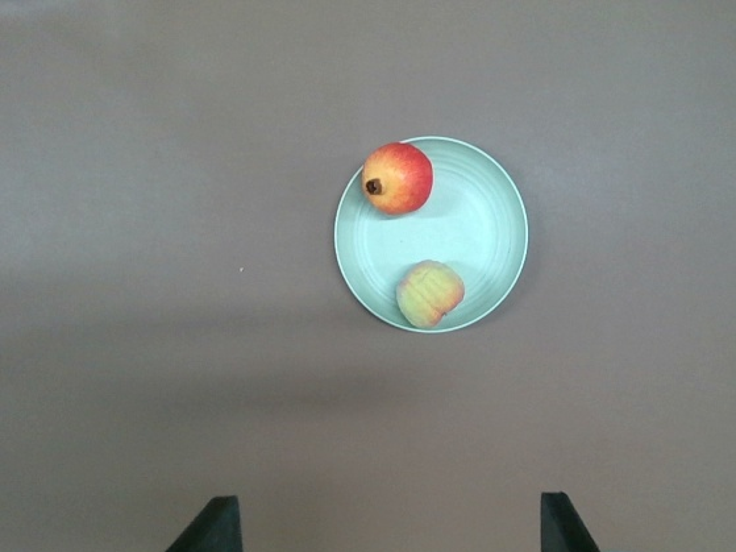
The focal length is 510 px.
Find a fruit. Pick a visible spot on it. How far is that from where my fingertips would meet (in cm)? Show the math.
Where the fingertips would meet: at (390, 503), depth ≈ 16.4 cm
Fruit: at (396, 170), depth ≈ 52.9 cm
Forward = object depth − fingertip depth = 52.9 − 16.4 = 36.5 cm
Right of the fingertips ≈ -1.8 cm
Down from the fingertips ≈ -21.3 cm
Straight-line distance = √(forward² + right² + down²) = √(36.5² + (-1.8)² + (-21.3)²) = 42.3 cm
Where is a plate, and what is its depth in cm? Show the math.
Location: (469, 227)
Edges: (335, 235), (527, 235)
Size in pixels = 527 − 335 = 192 px
True size ≈ 22.6 cm
Depth = focal length × true size ÷ size in pixels = 510 × 22.6 ÷ 192 = 60.0 cm
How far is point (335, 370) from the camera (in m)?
0.649
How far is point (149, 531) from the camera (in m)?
0.695
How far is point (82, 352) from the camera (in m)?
0.657
